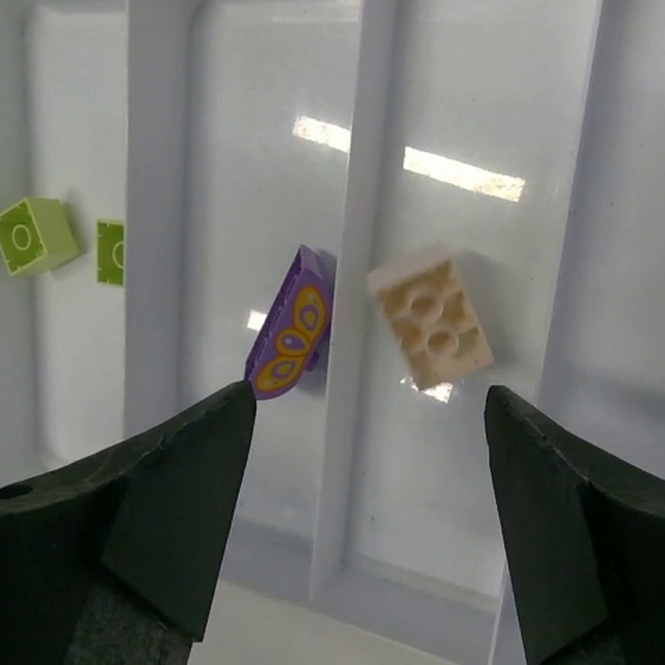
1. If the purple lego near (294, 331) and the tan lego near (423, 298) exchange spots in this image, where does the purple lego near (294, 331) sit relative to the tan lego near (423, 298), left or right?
Right
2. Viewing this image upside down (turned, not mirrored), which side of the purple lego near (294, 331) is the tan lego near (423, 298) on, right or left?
Left
